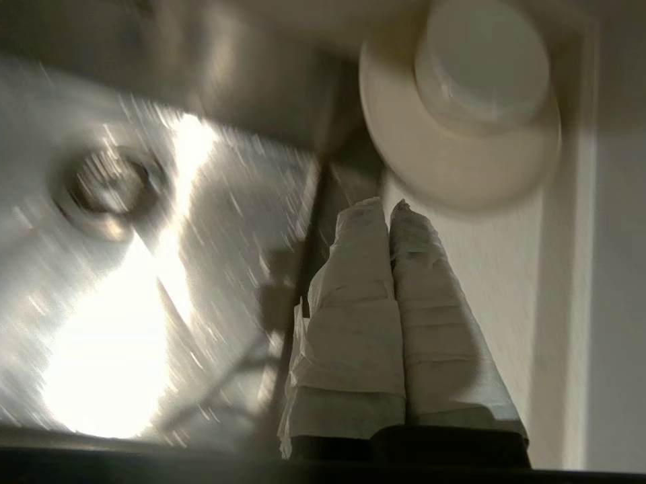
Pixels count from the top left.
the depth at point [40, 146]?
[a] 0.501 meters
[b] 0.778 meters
a
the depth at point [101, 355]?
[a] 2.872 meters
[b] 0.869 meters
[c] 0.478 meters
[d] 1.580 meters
c
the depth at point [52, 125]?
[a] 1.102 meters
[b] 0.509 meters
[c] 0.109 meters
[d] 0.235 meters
b
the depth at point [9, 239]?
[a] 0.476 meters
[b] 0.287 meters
a
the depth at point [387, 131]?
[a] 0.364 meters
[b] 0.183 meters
a
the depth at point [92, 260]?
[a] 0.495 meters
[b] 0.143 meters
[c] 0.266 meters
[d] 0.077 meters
a
